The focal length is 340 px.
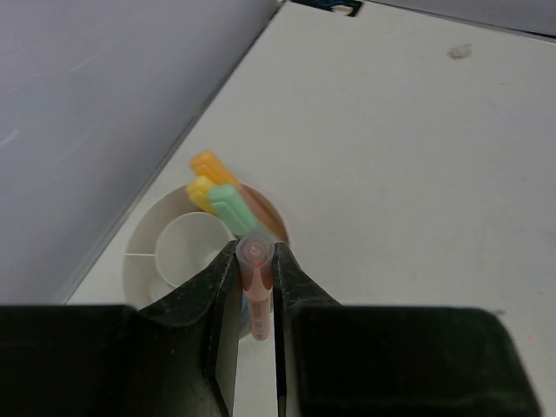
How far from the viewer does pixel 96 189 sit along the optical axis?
415 mm

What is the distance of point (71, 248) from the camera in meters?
0.419

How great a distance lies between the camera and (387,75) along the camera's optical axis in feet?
1.452

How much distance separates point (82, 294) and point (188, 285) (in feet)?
1.185

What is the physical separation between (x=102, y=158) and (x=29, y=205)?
0.303 feet

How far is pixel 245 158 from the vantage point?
16.81 inches

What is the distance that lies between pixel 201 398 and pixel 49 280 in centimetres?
42.7

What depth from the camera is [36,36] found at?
0.291 meters

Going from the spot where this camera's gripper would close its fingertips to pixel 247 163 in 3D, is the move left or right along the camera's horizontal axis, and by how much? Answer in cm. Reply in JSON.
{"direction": "left", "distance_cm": 2.5}

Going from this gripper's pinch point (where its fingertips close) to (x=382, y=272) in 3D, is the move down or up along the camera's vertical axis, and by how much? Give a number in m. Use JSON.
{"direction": "down", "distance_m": 0.045}

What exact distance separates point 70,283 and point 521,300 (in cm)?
51.1

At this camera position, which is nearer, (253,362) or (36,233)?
(253,362)

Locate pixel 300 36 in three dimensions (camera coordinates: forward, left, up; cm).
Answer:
(49.3, -4.2, 25.4)

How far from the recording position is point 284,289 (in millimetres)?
91

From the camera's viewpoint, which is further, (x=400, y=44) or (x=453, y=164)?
(x=400, y=44)

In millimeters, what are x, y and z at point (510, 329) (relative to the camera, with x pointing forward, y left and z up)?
(311, -220, -109)

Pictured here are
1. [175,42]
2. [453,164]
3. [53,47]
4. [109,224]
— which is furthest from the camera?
[109,224]

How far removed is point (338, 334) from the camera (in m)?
0.032

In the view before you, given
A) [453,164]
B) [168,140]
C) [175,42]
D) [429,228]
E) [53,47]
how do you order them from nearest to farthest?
[53,47]
[429,228]
[453,164]
[175,42]
[168,140]

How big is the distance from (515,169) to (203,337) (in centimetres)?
42.0

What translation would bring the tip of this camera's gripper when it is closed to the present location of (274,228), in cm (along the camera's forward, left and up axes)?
(15.9, -0.9, 0.1)

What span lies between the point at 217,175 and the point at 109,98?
19.4 cm

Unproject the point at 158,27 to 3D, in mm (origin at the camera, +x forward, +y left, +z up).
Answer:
(393, 131, 215)

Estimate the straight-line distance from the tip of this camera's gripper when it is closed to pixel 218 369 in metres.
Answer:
0.075

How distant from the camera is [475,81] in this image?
41.9 centimetres

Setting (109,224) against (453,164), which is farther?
(109,224)

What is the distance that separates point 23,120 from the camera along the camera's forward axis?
12.19 inches
